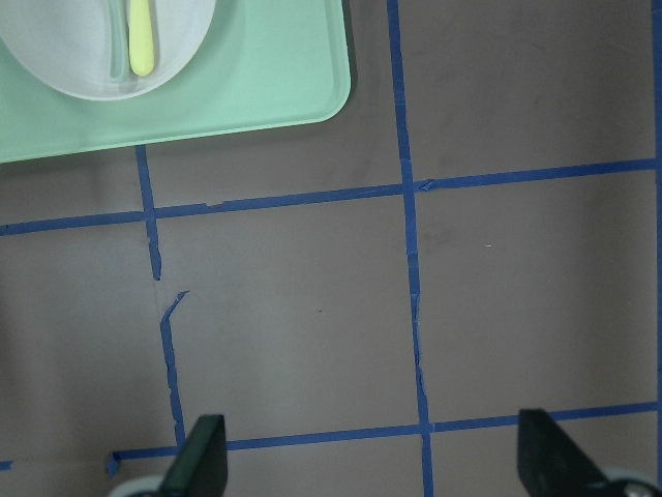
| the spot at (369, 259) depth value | 456 millimetres |
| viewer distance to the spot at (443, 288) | 460 millimetres |
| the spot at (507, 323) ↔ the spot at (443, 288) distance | 72 millimetres |
